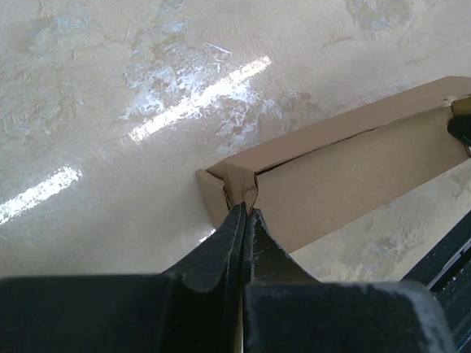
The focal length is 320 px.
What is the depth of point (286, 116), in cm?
27.9
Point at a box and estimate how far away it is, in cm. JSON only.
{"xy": [314, 178], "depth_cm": 18.0}
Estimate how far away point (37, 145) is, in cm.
21.8
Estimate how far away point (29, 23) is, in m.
0.218
